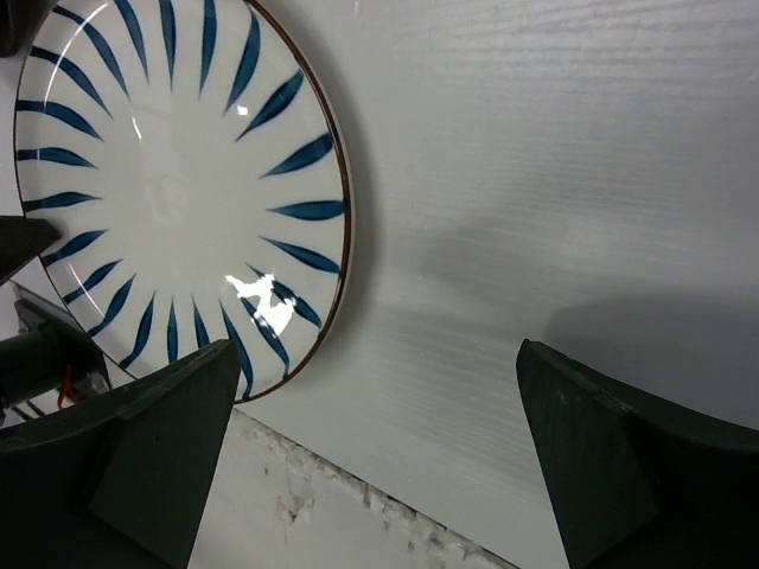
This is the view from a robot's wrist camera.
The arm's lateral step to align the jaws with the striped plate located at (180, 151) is 9.6 cm to the left.
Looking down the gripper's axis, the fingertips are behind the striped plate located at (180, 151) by 11.5 cm.
